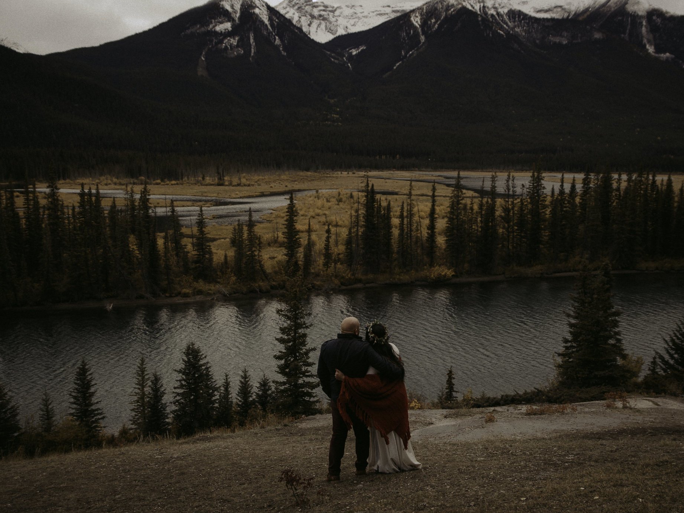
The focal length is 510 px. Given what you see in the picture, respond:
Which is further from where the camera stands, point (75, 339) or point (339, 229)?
point (339, 229)

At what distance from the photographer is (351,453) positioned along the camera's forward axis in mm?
11563

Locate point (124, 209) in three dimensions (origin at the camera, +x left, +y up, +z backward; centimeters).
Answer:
(3267, 713, -7793)

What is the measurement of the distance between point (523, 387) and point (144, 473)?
25514 millimetres

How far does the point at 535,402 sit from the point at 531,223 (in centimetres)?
5368

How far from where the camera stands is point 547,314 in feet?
154

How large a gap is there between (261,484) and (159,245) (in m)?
58.6

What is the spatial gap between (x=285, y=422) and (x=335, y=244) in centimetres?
4913

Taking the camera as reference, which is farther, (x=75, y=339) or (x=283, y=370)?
(x=75, y=339)

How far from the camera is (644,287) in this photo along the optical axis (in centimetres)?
5683

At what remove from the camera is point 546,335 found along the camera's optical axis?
41.0 m

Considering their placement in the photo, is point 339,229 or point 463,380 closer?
point 463,380

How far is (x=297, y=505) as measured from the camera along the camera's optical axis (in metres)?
8.07

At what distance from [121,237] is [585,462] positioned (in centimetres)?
5540

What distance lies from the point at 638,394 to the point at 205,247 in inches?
1849

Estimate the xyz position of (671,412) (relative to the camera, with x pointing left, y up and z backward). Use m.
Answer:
(-9.65, -4.56, -14.89)

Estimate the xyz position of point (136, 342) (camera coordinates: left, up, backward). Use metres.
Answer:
(16.50, -6.91, -41.98)

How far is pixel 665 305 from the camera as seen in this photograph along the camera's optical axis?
1933 inches

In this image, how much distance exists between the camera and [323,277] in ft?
192

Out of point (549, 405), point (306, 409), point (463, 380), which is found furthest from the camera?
point (463, 380)

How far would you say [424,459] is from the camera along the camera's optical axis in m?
10.5

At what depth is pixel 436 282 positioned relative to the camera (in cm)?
6082

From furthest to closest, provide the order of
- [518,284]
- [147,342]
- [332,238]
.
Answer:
[332,238] → [518,284] → [147,342]
